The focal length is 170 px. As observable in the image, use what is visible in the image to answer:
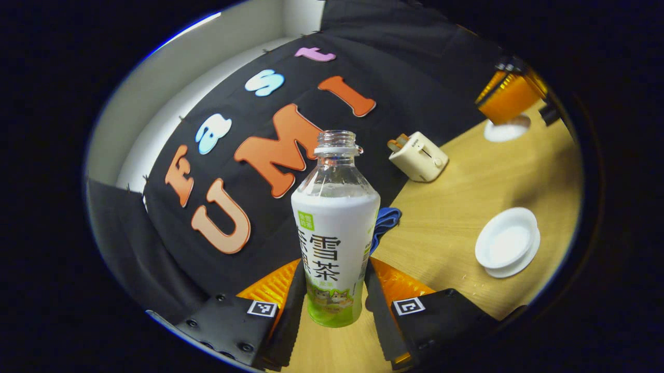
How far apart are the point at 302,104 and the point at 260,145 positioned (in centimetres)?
23.1

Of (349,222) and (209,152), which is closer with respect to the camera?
(349,222)

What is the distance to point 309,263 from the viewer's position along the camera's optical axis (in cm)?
10.2

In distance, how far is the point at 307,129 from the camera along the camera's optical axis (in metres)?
0.53

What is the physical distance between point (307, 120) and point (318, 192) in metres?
0.52

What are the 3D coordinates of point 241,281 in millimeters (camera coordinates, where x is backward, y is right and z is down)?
(-440, -316, 371)

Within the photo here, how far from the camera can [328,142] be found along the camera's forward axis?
0.325 ft

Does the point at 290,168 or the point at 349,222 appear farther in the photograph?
the point at 290,168

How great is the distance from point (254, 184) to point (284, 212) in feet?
0.46

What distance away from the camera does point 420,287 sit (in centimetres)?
7.9

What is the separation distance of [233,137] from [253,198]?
26.4cm

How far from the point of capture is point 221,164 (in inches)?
18.78

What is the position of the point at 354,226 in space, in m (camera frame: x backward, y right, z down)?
(-0.088, 0.012, 0.023)

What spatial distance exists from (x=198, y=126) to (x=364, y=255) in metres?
0.76

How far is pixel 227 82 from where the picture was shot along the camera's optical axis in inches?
19.95

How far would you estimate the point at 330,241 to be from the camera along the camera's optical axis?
8.9cm

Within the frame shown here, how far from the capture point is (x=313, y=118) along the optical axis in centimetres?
53.2

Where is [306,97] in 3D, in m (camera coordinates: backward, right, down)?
(-0.528, -0.094, -0.393)

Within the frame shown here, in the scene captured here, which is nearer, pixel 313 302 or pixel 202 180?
pixel 313 302

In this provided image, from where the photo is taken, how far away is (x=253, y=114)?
512 millimetres

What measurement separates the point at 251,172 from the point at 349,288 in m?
0.50
